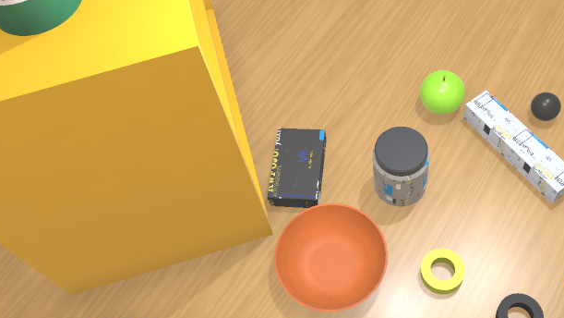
| camera-nearest of the bowl located at column 330, row 257 and the spot at pixel column 408, row 7 | The bowl located at column 330, row 257. |
| which farther the spot at pixel column 313, row 67 vs the ball located at column 546, row 106 | The spot at pixel column 313, row 67. |
| closest between the spot at pixel column 159, row 218 and the spot at pixel column 555, row 71 | The spot at pixel column 159, row 218. |
| estimated depth of the spot at pixel column 407, row 144 | 84 cm. |
| depth diff the spot at pixel column 521, row 10 - the spot at pixel column 528, row 294 | 23 cm. |
